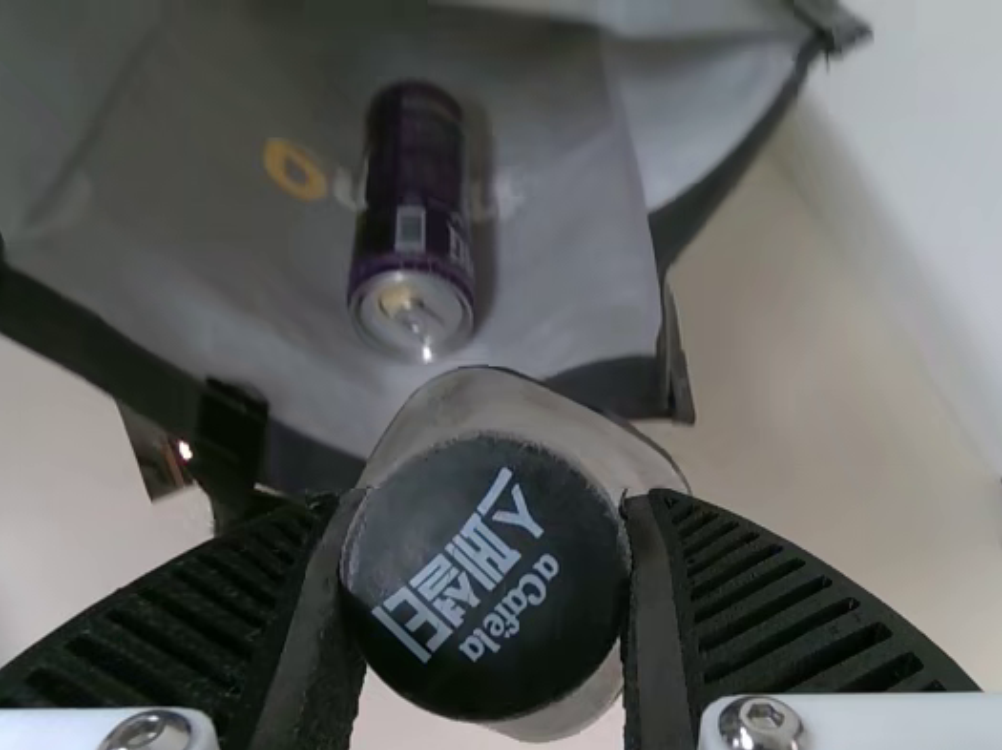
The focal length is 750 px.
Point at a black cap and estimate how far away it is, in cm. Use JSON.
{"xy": [483, 558], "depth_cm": 9.6}
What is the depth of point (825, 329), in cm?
45.8
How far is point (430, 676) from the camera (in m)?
0.096
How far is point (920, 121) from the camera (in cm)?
39.3
